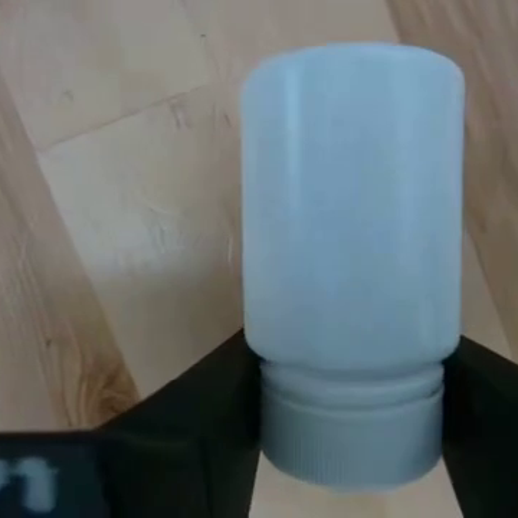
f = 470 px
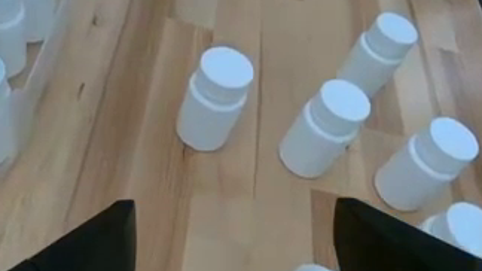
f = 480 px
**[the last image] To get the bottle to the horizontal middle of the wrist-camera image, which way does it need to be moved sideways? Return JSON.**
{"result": "left"}

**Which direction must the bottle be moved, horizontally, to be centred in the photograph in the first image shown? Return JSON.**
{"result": "left"}

